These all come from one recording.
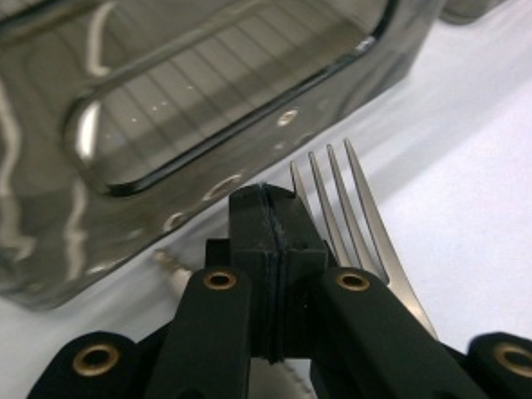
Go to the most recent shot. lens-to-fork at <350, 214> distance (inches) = 4.9
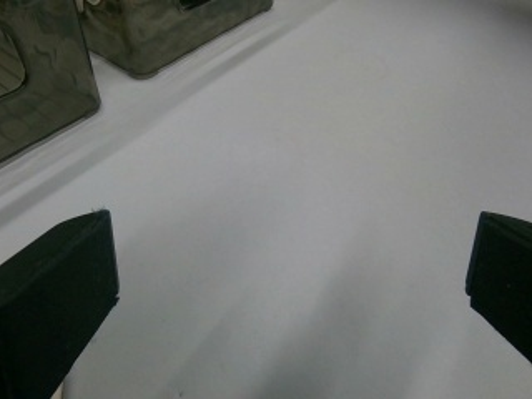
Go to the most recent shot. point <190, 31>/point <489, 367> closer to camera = point <489, 367>
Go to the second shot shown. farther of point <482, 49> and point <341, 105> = point <482, 49>
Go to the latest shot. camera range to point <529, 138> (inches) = 9.3
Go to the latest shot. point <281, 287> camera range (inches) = 6.0
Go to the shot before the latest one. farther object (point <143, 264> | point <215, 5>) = point <143, 264>
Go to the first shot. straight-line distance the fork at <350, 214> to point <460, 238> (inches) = 1.3
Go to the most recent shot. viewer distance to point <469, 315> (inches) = 6.1
